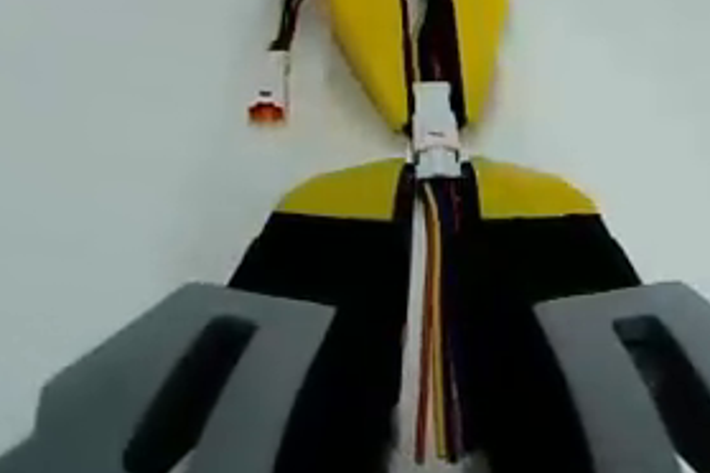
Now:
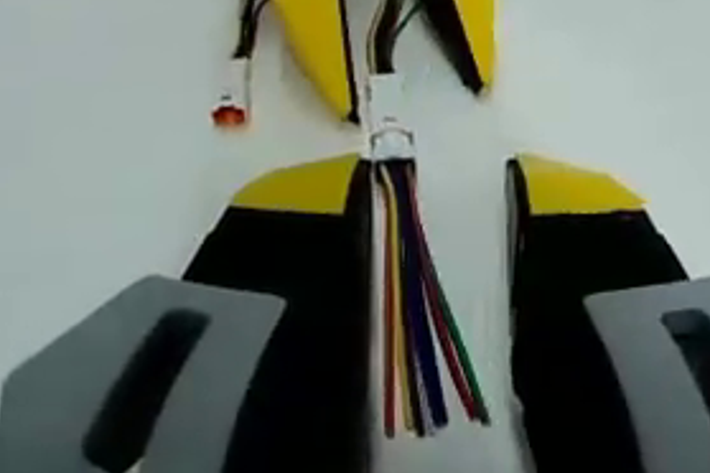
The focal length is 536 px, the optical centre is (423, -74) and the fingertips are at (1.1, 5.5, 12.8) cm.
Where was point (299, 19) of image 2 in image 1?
[357, 21]
